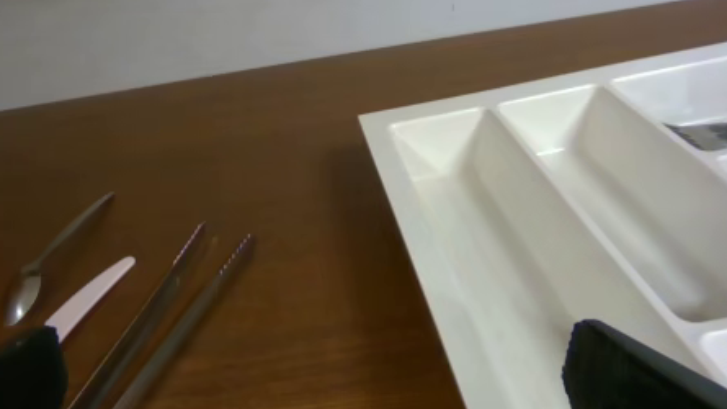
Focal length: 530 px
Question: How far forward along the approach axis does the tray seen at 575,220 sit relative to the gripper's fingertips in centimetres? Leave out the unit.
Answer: 17.1

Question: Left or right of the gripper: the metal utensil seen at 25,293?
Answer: left

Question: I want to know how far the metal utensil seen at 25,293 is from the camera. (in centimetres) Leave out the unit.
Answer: 35.6

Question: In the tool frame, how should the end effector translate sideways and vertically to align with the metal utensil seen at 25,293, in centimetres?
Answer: left by 19.8; down by 16.3

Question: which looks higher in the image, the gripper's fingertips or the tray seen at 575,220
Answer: the tray seen at 575,220

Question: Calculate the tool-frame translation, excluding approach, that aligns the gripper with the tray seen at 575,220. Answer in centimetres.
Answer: right by 13.8; down by 8.0

